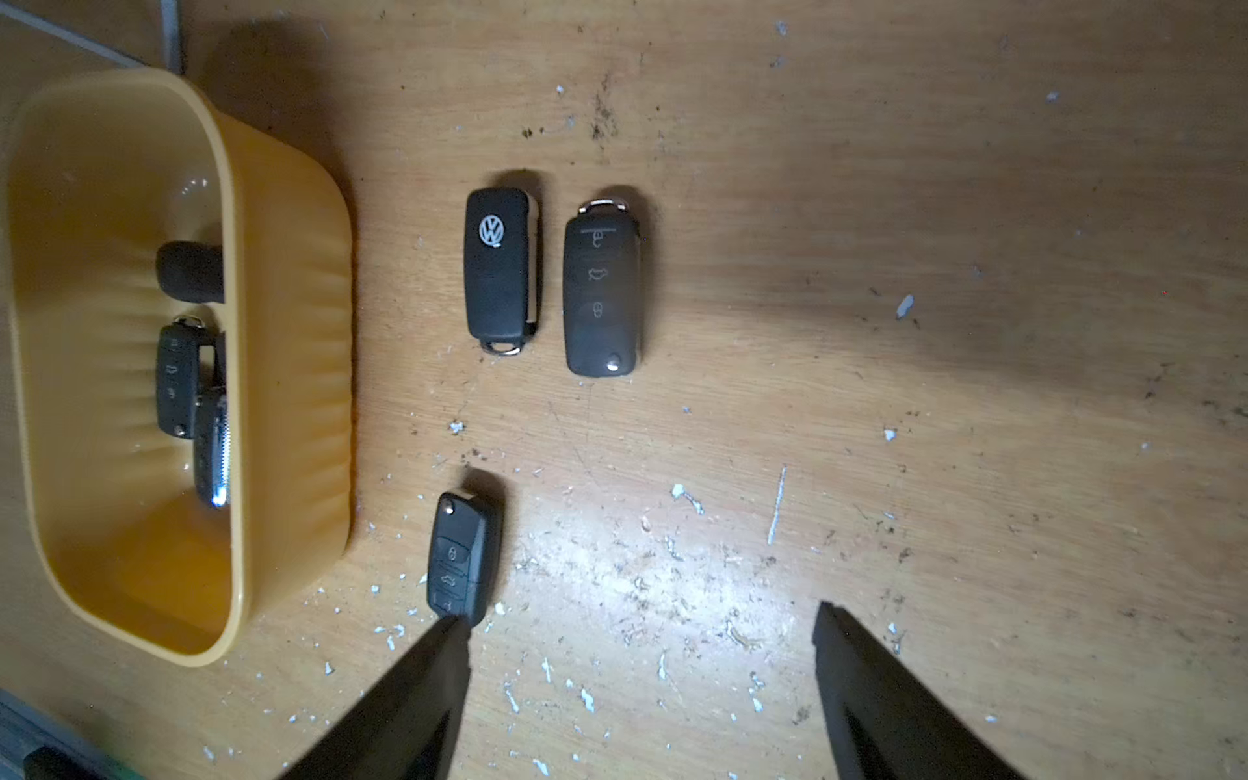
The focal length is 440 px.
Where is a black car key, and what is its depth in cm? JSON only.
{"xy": [600, 236], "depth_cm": 17.5}
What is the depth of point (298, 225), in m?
0.20
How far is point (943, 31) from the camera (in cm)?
15.0
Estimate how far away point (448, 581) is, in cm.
21.3
